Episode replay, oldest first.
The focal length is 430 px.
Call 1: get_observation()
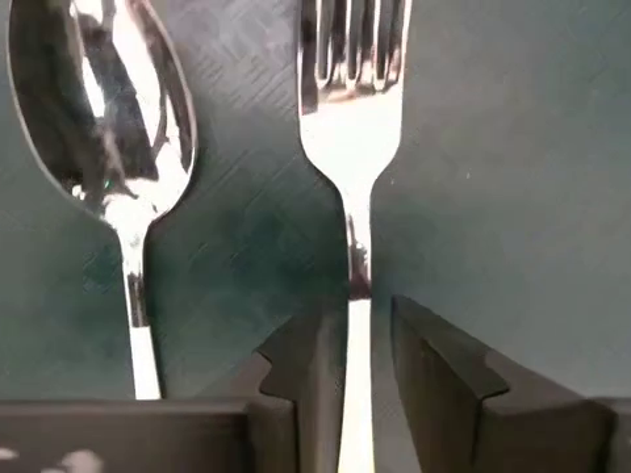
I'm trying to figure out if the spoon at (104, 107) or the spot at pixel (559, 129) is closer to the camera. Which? The spoon at (104, 107).
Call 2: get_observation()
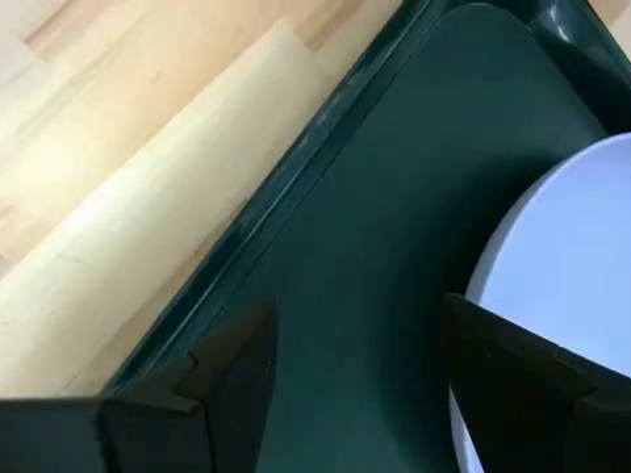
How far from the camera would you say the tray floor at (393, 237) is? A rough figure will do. Roughly 21 cm.
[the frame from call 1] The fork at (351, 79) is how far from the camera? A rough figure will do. Roughly 10 cm.
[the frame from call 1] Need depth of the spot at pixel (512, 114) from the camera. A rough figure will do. Roughly 11 cm.
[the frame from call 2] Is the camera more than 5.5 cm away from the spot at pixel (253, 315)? Yes.
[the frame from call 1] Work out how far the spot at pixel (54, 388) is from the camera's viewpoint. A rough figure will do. Roughly 11 cm.
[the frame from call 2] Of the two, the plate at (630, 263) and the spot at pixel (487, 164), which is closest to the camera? The spot at pixel (487, 164).
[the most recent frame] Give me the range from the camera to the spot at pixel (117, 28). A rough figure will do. Roughly 17 cm.
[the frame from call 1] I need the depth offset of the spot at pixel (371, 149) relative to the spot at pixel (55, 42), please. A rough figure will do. Roughly 2 cm.
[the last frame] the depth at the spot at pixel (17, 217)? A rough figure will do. Roughly 16 cm.
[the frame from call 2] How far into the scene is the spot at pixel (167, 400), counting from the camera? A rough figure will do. Roughly 6 cm.
